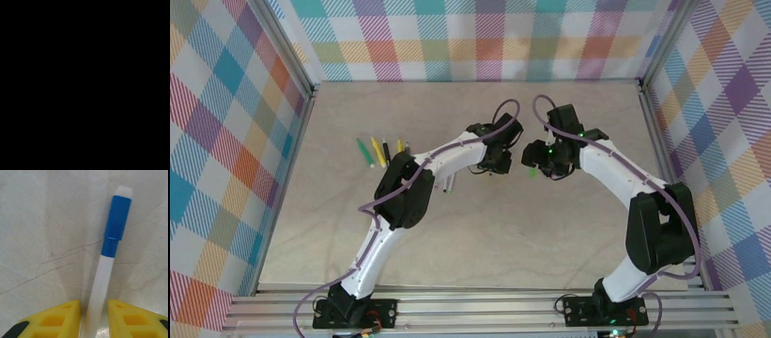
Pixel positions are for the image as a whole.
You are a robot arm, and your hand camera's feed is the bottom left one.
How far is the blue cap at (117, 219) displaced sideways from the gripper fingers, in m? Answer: Right 0.013 meters.
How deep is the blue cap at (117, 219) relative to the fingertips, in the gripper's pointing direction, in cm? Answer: 1.0 centimeters.
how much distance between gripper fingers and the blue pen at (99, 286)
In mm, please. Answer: 17 millimeters.
